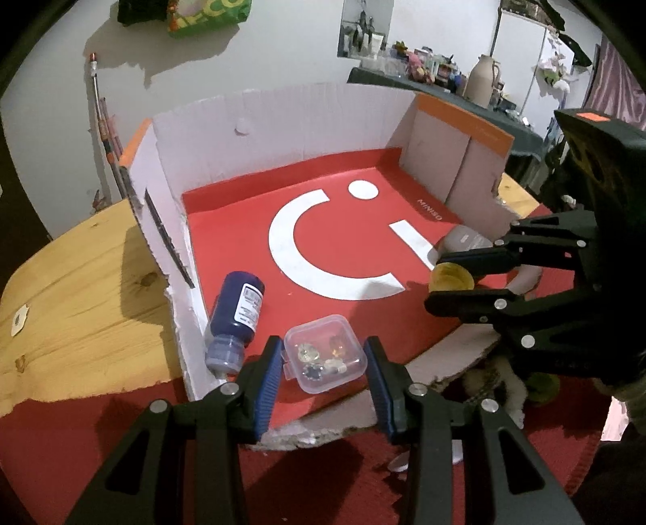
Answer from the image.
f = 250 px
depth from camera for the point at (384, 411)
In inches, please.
~2.9 in
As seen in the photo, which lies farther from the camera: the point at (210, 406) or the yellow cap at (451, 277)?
The yellow cap at (451, 277)
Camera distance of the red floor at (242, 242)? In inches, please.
~7.6 in
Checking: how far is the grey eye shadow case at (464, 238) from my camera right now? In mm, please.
~183 mm
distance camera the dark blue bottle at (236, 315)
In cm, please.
~12.5 cm
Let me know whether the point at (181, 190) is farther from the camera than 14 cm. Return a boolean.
True
